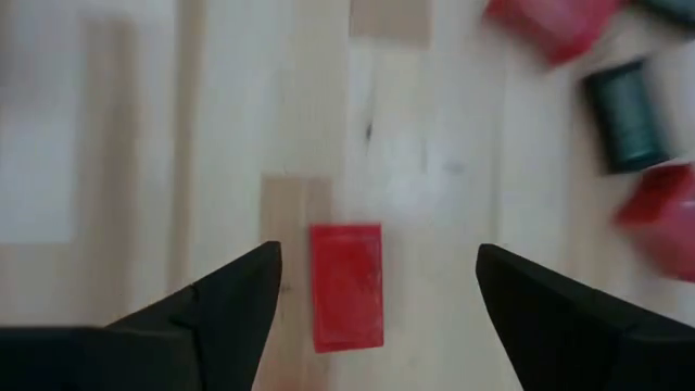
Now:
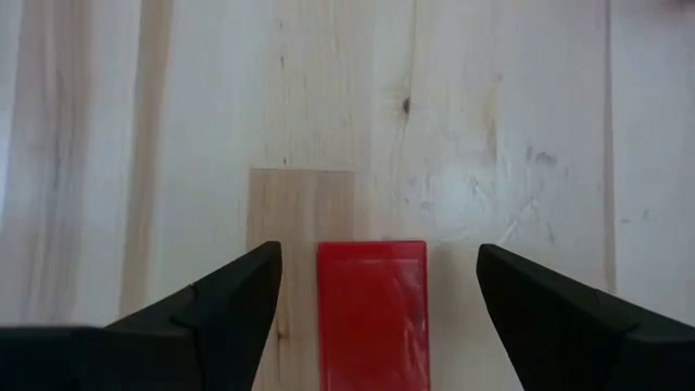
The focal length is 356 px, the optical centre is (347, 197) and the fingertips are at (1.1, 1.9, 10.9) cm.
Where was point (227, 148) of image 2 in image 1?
[244, 159]
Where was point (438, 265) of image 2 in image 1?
[388, 239]
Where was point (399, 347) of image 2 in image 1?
[364, 299]
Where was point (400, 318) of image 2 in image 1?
[365, 279]
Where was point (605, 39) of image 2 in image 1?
[502, 90]
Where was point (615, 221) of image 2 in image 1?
[499, 210]
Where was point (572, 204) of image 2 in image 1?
[474, 199]
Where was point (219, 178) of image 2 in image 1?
[239, 181]
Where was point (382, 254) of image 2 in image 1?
[353, 233]
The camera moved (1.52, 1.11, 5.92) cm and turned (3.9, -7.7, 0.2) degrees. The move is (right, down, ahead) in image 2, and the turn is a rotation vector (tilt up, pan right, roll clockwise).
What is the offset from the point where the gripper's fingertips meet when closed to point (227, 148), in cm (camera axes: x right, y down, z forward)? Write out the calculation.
Match in image 1: (244, 159)
Lens distortion: small
Without the rotation = (244, 159) rotated by (-3.9, 7.7, -0.2) degrees = (294, 184)
Disparity in x = 294 - 227 = 67 px
Pixels from centre = 294 - 347 = -53 px
Depth = (focal length × move right - pixels from centre × move ahead) / disparity = (356 × 1.52 - (-53) × 5.92) / 67 = (541.12 - (-313.76)) / 67 = 854.88 / 67 = 12.8 cm
Right of the camera = (x - centre x) × depth / focal length = (227 - 347) × 12.8 / 356 = -4.3 cm
Down from the camera = (y - centre y) × depth / focal length = (148 - 197) × 12.8 / 356 = -1.8 cm
From the fingertips = (right, down, depth) - fingertips = (-4.3, -1.8, 12.8) - (1.1, 1.9, 10.9) = (-5.4, -3.7, 1.9) cm
Between the fingers? no
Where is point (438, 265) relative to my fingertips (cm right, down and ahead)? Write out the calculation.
Match in image 1: (388, 239)
Lens distortion: small
Without the rotation = (388, 239) rotated by (-3.9, 7.7, -0.2) degrees = (438, 265)
Disparity in x = 438 - 438 = 0 px, too small to triangulate
Depth ≈ 12.5 cm
Right of the camera = (x - centre x) × depth / focal length = (438 - 347) × 12.5 / 356 = 3.2 cm
Down from the camera = (y - centre y) × depth / focal length = (265 - 197) × 12.5 / 356 = 2.4 cm
From the fingertips = (right, down, depth) - fingertips = (3.2, 2.4, 12.5) - (1.1, 1.9, 10.9) = (2.1, 0.5, 1.6) cm
Between the fingers? maybe
